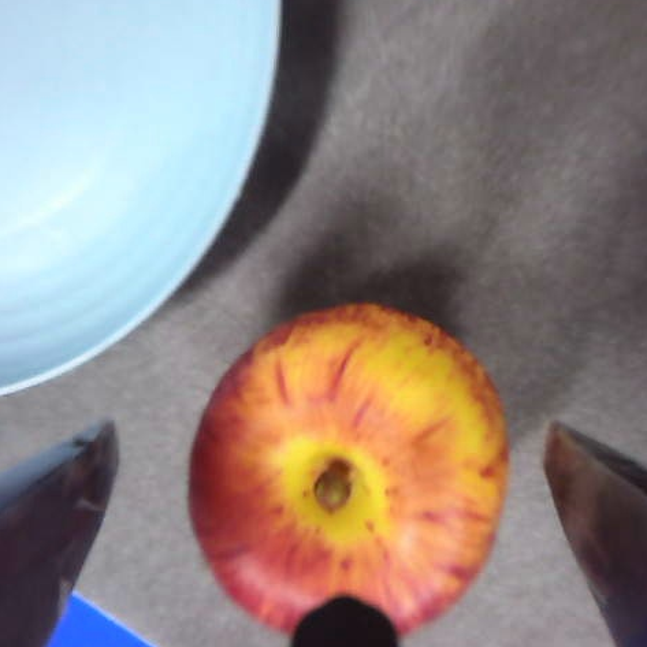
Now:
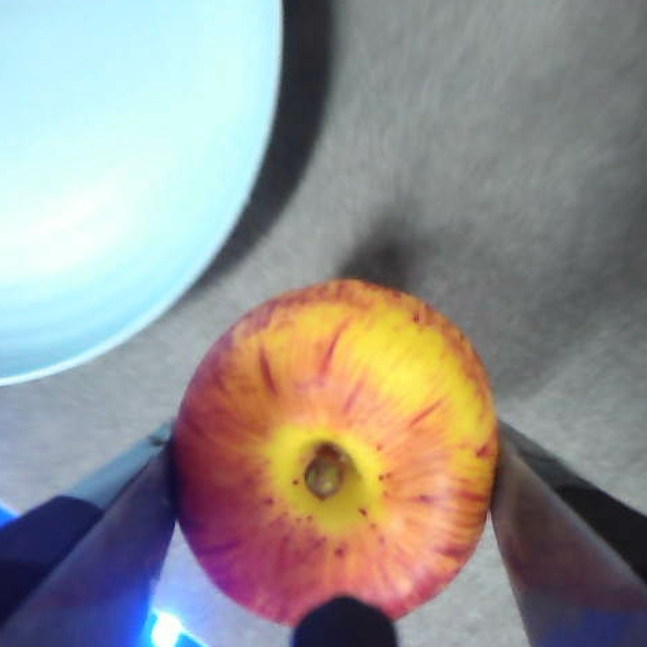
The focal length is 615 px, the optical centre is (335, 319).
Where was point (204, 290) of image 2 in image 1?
[192, 293]
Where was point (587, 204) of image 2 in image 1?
[627, 199]
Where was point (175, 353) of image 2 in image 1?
[162, 363]
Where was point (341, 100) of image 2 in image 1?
[348, 79]
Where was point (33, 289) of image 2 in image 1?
[3, 291]
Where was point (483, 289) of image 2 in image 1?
[507, 294]
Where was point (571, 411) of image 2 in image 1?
[604, 430]
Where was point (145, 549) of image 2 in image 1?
on the gripper
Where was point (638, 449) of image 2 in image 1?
out of view
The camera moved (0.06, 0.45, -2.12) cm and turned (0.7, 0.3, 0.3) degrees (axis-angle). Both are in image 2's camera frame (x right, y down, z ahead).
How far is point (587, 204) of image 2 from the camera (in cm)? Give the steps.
Same point in image 1: (627, 199)
Lens distortion: small
Corrected for the turn = (627, 199) rotated by (-0.7, -0.3, -0.3) degrees = (622, 206)
Shift in x = 622 - 587 = 35 px
Pixels from centre = 622 - 335 = 287 px
Depth = (focal length × move right - pixels from centre × move ahead) / shift = (615 × 0.06 - 287 × (-2.12)) / 35 = (36.9 - (-608.44)) / 35 = 645.34 / 35 = 18.4 cm
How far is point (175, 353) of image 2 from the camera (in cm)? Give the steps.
Same point in image 1: (162, 363)
Lens distortion: small
Corrected for the turn = (162, 363) rotated by (-0.7, -0.3, -0.3) degrees = (159, 372)
Shift in y = 372 - 353 = 19 px
Pixels from centre = 372 - 319 = 53 px
Depth = (focal length × move down - pixels from centre × move ahead) / shift = (615 × 0.45 - 53 × (-2.12)) / 19 = (276.75 - (-112.36)) / 19 = 389.11 / 19 = 20.5 cm
